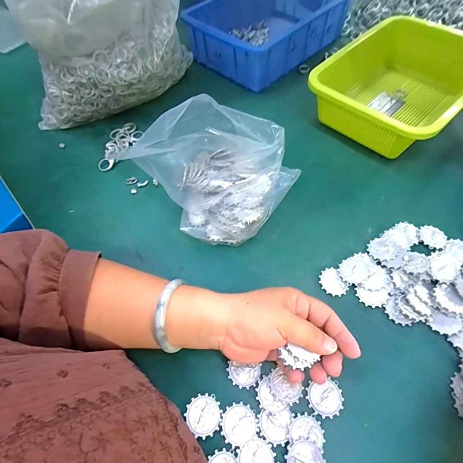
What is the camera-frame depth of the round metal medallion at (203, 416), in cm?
26.2
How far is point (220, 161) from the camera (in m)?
0.282
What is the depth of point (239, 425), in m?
0.254
